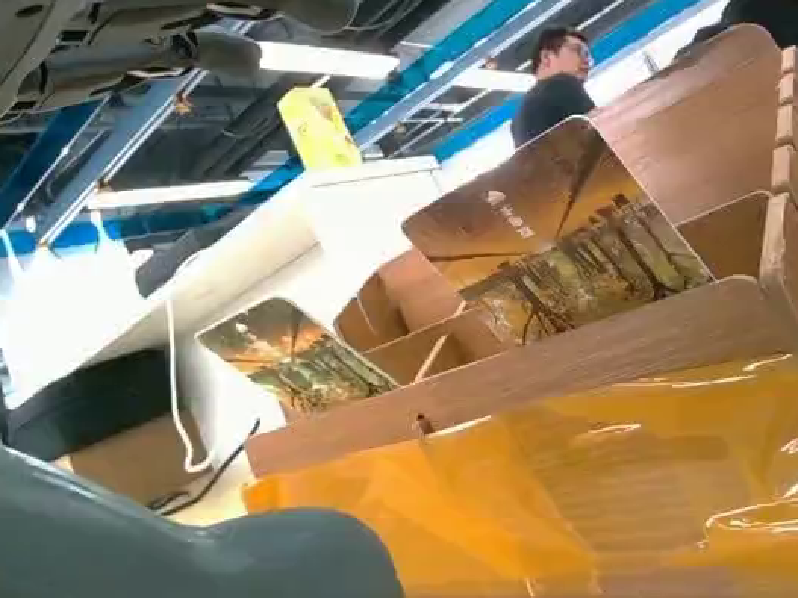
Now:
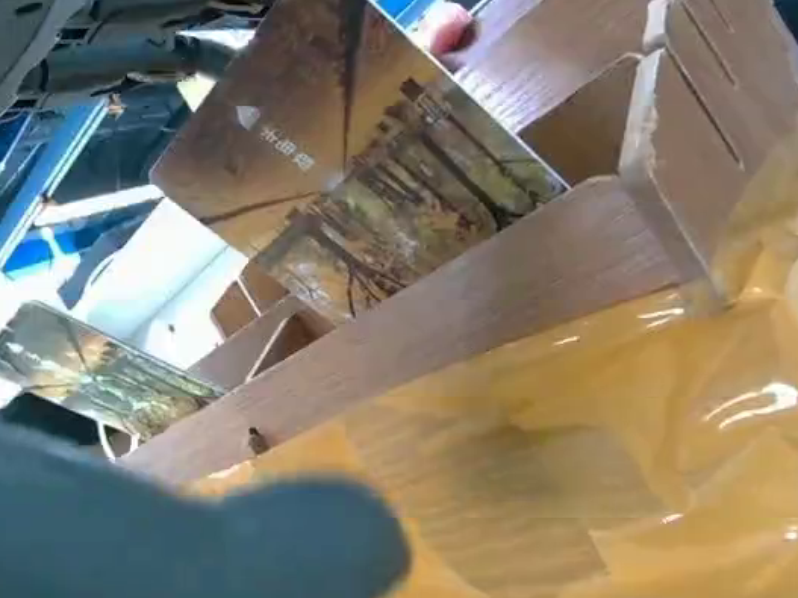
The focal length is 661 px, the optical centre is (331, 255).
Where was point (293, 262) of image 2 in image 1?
[489, 297]
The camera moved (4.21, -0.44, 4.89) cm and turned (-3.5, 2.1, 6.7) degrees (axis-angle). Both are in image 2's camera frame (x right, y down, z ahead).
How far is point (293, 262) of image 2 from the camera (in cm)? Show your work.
Same point in image 1: (489, 297)
Lens distortion: small
Corrected for the turn = (489, 297) rotated by (3.5, -2.1, -6.7) degrees = (465, 239)
Parallax in x = 465 - 293 = 172 px
Pixels from centre = 465 - 331 = 134 px
Depth = (focal length × move right - pixels from centre × move ahead) / parallax = (661 × 4.21 - 134 × 4.89) / 172 = (2782.81 - 655.26) / 172 = 2127.55 / 172 = 12.4 cm
